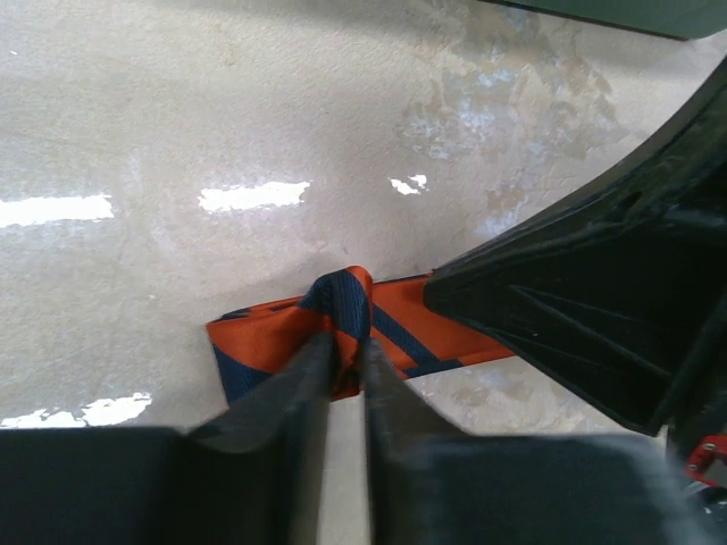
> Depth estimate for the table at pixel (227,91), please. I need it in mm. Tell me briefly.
I'd estimate 162 mm.
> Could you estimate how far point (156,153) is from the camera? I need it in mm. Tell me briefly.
Looks like 153 mm.
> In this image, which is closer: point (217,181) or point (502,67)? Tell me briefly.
Point (217,181) is nearer the lens.
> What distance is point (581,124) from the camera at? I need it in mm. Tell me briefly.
Maybe 221 mm.
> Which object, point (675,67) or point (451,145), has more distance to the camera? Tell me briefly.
Point (675,67) is further.
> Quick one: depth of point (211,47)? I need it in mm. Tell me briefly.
160 mm from the camera.
